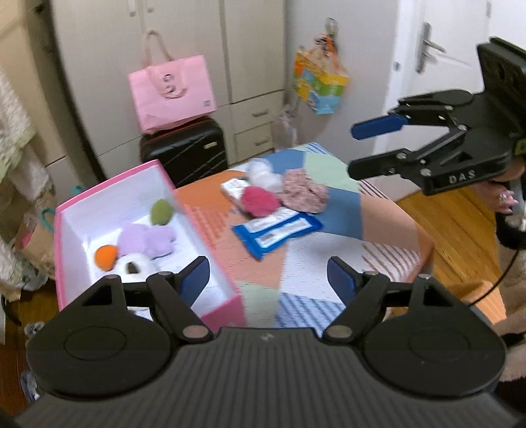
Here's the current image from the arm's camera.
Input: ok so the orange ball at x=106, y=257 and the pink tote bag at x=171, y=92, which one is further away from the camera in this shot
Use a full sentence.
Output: Between the orange ball at x=106, y=257 and the pink tote bag at x=171, y=92, the object deeper in the scene is the pink tote bag.
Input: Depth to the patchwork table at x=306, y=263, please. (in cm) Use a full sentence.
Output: The distance from the camera to the patchwork table at x=306, y=263 is 37.0 centimetres.
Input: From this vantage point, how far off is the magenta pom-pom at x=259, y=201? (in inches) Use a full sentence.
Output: The estimated depth of the magenta pom-pom at x=259, y=201 from the camera is 15.8 inches.
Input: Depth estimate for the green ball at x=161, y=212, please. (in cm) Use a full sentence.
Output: The green ball at x=161, y=212 lies at roughly 40.5 centimetres from the camera.
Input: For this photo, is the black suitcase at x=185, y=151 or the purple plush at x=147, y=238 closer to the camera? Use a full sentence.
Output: Between the black suitcase at x=185, y=151 and the purple plush at x=147, y=238, the lens is nearest to the purple plush.
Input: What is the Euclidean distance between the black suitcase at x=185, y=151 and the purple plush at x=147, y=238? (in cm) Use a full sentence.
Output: A string stretched from the black suitcase at x=185, y=151 to the purple plush at x=147, y=238 would measure 63.5 centimetres.
